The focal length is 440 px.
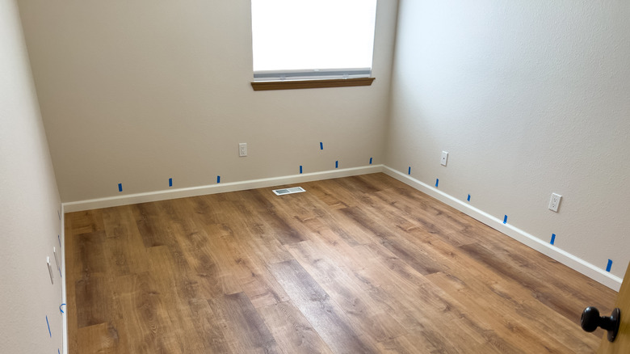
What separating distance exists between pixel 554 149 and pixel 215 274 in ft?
6.93

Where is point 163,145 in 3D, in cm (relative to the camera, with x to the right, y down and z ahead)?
(-113, -24, 330)

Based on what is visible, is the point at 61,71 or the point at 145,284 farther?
the point at 61,71

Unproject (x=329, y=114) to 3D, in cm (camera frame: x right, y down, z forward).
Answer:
(13, -54, 381)

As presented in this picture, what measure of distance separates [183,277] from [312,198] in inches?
55.0

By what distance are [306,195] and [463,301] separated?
5.40 ft

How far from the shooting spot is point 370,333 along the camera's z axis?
2.03 m

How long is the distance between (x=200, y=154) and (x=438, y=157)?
6.17ft

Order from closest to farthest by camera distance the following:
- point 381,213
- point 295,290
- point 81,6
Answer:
point 295,290
point 81,6
point 381,213

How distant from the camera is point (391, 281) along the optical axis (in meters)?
2.45

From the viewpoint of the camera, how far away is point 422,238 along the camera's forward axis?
9.68 ft

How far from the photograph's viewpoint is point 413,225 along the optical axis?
3150 millimetres

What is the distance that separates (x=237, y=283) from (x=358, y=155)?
203cm

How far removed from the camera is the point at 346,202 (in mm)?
3518

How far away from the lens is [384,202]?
3539mm

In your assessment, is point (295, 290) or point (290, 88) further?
point (290, 88)

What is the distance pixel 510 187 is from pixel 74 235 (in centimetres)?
286

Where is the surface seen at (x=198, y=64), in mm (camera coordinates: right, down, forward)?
(-846, -817, 3213)

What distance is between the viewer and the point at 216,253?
8.79ft

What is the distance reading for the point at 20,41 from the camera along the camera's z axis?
241 centimetres

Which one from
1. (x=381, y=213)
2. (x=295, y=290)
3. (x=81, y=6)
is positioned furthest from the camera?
(x=381, y=213)

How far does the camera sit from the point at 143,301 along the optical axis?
7.24 ft

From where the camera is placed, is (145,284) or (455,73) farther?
(455,73)
